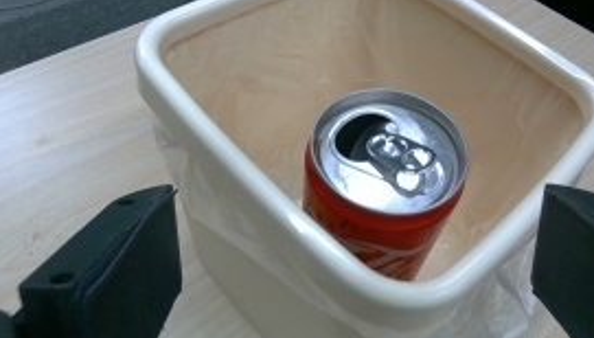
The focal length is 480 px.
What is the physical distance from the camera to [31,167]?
1.084 ft

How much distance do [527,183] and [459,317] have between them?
0.308ft

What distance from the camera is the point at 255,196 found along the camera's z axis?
15.1cm

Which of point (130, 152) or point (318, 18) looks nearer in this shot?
point (318, 18)

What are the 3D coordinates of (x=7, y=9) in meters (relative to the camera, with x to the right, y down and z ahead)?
(-0.852, -0.469, 1.455)

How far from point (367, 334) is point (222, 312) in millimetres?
140

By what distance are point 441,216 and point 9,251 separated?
0.859ft

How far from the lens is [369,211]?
0.148 m

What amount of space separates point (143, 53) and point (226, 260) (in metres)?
0.108

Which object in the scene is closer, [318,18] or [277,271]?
[277,271]

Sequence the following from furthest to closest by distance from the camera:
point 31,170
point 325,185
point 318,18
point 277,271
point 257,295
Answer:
point 31,170, point 318,18, point 257,295, point 277,271, point 325,185

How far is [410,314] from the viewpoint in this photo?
0.446 feet

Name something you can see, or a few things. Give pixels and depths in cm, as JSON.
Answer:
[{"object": "red soda can", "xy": [386, 181], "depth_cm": 15.4}]

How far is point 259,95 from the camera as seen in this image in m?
0.267

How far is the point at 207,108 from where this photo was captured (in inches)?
9.51

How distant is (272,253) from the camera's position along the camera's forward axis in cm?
16.9

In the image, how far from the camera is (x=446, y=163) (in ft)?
0.520

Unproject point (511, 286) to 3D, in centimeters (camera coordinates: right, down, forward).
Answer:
(9.3, 5.1, 19.9)
